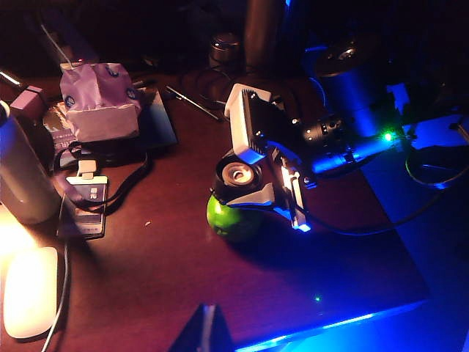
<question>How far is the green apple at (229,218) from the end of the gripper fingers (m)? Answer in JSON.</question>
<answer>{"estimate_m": 0.345}</answer>
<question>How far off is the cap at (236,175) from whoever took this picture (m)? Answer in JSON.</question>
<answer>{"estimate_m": 0.420}</answer>
